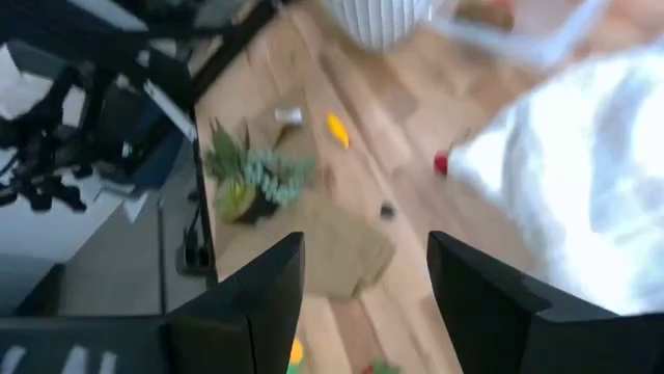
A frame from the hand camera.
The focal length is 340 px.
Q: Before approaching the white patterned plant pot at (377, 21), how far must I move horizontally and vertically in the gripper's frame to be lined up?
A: 1.5 in to the right and 4.1 in up
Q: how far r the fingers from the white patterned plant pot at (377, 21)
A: 15.6 in
